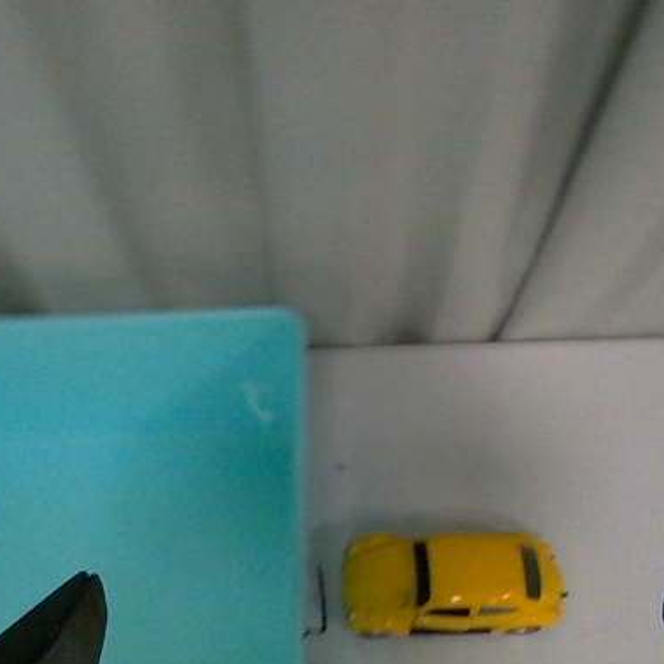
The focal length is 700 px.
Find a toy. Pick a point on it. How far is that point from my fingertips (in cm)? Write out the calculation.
Where the fingertips would meet: pixel (374, 578), depth ≈ 10.2 cm
Toy: pixel (454, 584), depth ≈ 30.9 cm
Forward = object depth - fingertip depth = 30.9 - 10.2 = 20.7 cm
Right of the fingertips ≈ 5.4 cm
Down from the fingertips ≈ 4.7 cm
Distance = √(forward² + right² + down²) = √(20.7² + 5.4² + 4.7²) = 21.9 cm
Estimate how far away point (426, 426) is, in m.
0.396
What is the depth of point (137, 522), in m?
0.369
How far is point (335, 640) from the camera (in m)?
0.338
